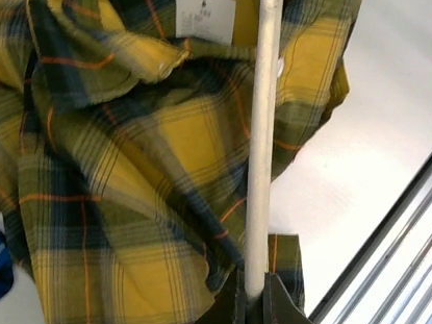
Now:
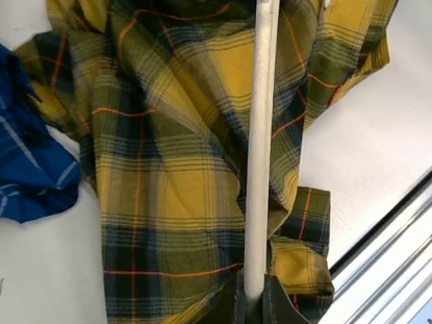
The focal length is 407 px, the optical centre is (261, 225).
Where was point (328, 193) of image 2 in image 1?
[296, 237]
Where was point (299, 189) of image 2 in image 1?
[266, 237]
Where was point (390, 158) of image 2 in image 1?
[360, 187]
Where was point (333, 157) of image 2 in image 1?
[299, 194]
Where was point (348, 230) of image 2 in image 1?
[324, 273]
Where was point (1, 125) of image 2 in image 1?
out of view
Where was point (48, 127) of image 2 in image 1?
out of view
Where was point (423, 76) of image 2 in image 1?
[384, 91]
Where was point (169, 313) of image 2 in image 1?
out of view
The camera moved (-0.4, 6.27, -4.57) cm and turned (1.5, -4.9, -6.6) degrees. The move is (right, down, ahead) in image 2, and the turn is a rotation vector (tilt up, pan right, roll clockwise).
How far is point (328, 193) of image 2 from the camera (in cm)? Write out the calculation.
Same point in image 1: (296, 237)
Lens distortion: small
Corrected for the turn = (296, 237) rotated by (-1.5, 4.9, 6.6) degrees = (329, 254)
Parallax in y = 254 - 193 = 61 px
Pixels from centre = 254 - 225 = 29 px
Depth = (focal length × move down - pixels from centre × move ahead) / parallax = (407 × 6.27 - 29 × (-4.57)) / 61 = (2551.89 - (-132.53)) / 61 = 2684.42 / 61 = 44.0 cm
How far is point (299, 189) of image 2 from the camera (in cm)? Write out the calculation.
Same point in image 1: (266, 237)
Lens distortion: small
Corrected for the turn = (266, 237) rotated by (-1.5, 4.9, 6.6) degrees = (299, 250)
Parallax in y = 250 - 189 = 61 px
Pixels from centre = 250 - 225 = 25 px
Depth = (focal length × move down - pixels from centre × move ahead) / parallax = (407 × 6.27 - 25 × (-4.57)) / 61 = (2551.89 - (-114.25)) / 61 = 2666.14 / 61 = 43.7 cm
